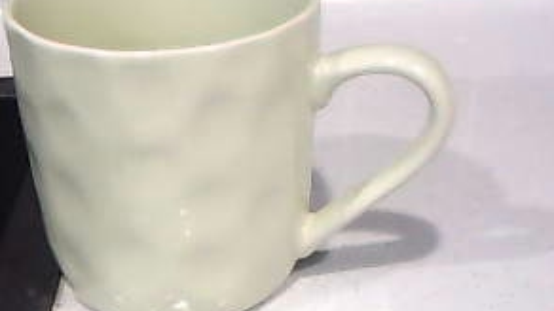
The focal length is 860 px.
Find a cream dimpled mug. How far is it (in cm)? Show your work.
Position in the image: (167, 145)
Edge pixels: (30, 166), (447, 82)
Apparent size = sqrt((447 - 30)^2 + (166 - 82)^2) = 425 px
Physical size: about 12.1 cm
Depth = focal length * physical size / apparent size = 860 * 12.1 / 425 = 24.5 cm
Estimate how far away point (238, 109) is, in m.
0.223
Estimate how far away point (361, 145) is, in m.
0.360
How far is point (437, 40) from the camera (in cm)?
44.9
